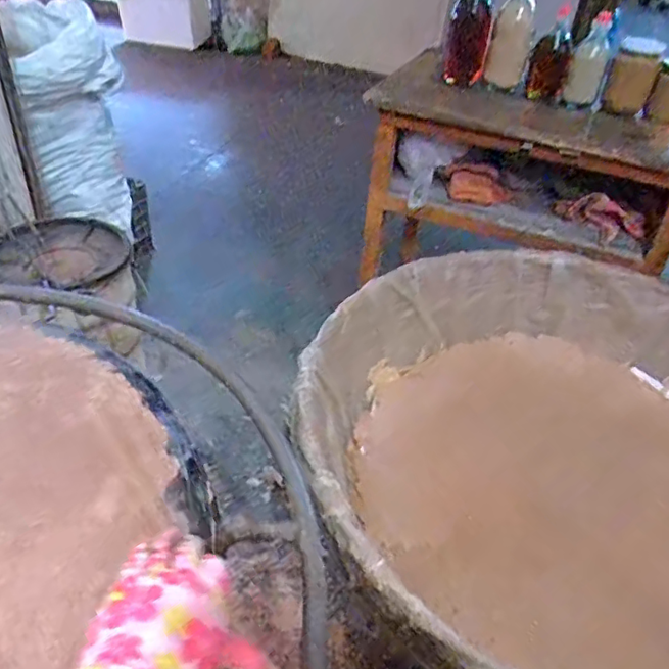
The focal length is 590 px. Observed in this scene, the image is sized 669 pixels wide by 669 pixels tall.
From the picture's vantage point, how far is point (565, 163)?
0.988 metres

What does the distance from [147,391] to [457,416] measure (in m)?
0.635

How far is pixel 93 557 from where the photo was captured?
1.462 ft

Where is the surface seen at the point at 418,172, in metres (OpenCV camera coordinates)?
(0.160, -0.309, 1.138)

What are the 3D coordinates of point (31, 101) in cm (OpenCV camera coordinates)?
(-73.2, -56.2, 143.3)

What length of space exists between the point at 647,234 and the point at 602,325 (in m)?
0.179

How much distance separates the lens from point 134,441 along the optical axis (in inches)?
20.50

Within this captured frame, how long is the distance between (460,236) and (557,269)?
205 millimetres

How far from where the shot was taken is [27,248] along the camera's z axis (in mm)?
1124

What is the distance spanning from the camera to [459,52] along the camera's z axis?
1.074 metres

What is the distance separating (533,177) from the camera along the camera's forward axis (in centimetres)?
104.2

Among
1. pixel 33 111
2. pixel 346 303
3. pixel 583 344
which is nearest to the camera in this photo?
pixel 346 303

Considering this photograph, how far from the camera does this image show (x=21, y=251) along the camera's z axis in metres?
1.117

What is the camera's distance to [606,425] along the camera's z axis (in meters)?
0.978

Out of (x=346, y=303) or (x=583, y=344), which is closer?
(x=346, y=303)

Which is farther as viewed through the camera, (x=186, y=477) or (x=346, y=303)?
(x=346, y=303)

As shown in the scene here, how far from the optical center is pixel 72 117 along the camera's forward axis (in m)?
1.515

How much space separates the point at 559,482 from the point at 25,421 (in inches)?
31.91

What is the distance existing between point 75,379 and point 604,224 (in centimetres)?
89.1

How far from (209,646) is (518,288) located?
875 mm

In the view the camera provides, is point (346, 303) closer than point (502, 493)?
Yes

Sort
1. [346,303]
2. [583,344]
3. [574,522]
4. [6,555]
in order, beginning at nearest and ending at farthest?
[6,555], [346,303], [574,522], [583,344]

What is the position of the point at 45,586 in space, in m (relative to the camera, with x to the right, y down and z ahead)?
(-0.212, 0.185, 0.428)
